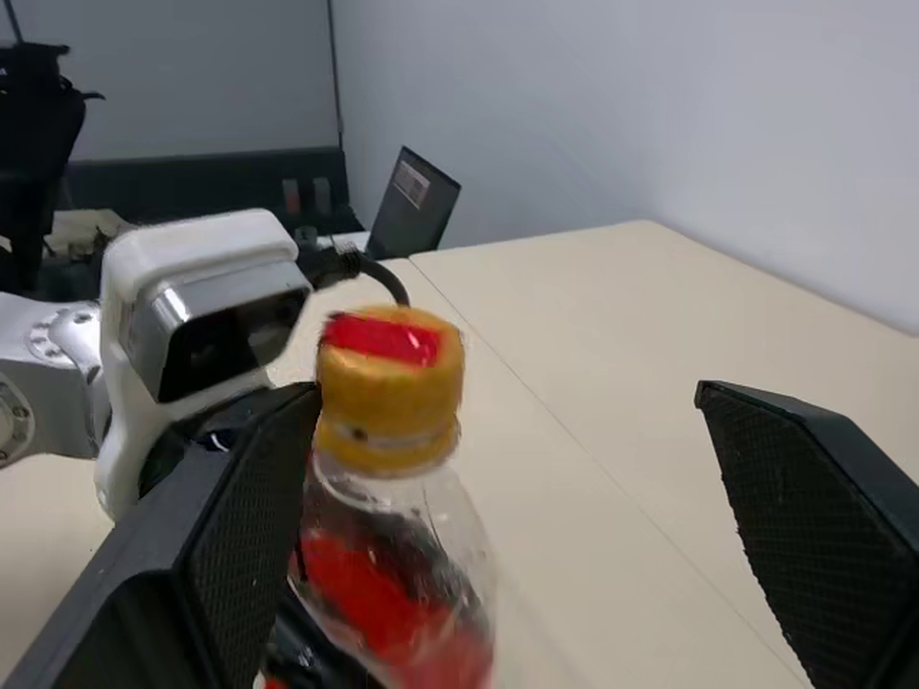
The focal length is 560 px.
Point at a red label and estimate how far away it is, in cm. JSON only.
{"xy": [404, 343], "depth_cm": 11.0}
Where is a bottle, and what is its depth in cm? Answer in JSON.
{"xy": [375, 445], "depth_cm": 11.1}
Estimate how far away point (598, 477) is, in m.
0.388
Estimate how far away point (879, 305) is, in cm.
59.3
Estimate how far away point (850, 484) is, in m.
0.065
